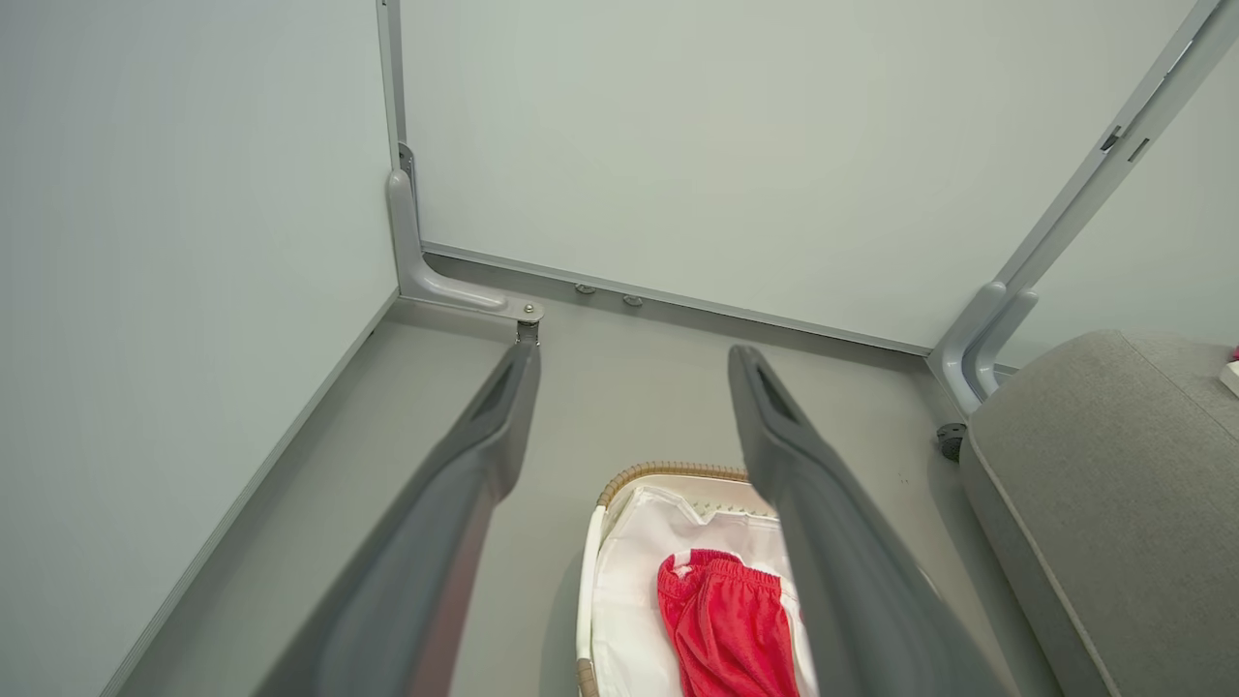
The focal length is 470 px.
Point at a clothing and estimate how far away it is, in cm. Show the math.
Pixel: (724, 618)
Edge pixels: (667, 632), (787, 618)
Size in the image = √((787 − 667)² + (632 − 618)²) = 121 px
True size ≈ 10.4 cm
Depth = focal length × true size / size in the image = 470 × 10.4 / 121 = 40.4 cm
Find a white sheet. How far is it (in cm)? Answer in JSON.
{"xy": [660, 529], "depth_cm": 48.6}
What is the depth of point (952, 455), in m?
0.77
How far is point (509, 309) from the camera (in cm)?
71.8
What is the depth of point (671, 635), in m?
0.42
